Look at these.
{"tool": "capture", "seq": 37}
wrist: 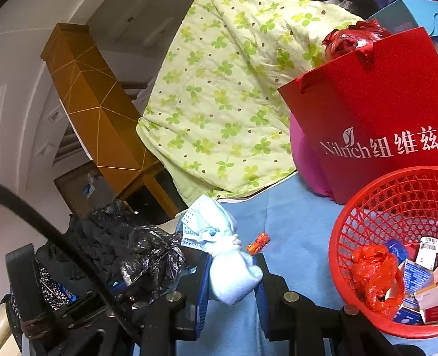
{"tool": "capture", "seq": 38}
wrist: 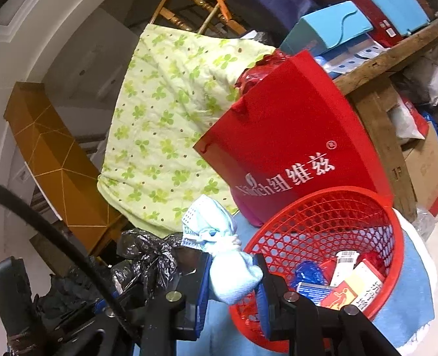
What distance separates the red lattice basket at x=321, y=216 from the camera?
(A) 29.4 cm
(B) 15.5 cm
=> A
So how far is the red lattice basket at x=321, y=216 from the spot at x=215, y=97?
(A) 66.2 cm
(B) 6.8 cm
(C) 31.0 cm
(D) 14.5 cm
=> A
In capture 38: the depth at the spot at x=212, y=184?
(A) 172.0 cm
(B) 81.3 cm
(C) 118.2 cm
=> C
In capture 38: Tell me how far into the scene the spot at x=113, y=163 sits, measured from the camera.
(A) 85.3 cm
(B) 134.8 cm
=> B
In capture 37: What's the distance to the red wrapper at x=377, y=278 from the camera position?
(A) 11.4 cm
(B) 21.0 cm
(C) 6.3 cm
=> A
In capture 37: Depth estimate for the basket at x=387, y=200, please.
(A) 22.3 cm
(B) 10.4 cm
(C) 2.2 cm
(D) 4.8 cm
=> A
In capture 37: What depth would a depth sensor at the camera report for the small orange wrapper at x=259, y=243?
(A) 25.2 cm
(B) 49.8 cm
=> B
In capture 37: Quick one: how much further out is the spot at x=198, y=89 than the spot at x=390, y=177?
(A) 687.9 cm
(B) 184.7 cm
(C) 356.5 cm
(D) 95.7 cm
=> D
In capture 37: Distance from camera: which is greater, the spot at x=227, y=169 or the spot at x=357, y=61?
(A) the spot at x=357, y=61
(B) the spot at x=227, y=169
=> B
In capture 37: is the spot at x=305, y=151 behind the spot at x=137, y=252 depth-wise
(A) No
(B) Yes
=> B
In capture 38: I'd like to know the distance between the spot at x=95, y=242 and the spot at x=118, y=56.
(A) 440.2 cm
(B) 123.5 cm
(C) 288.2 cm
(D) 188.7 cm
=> C
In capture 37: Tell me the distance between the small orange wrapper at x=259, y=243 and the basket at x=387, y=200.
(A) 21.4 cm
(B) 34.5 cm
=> B
